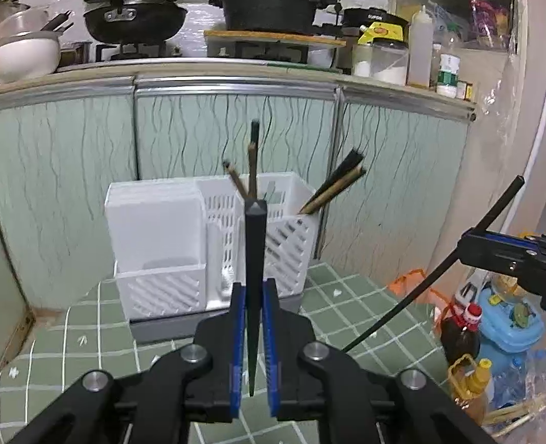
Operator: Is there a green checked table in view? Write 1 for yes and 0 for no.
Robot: 1
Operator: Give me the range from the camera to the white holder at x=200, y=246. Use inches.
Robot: About 13.3 inches
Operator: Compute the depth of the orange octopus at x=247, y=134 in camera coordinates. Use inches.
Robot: Not in frame
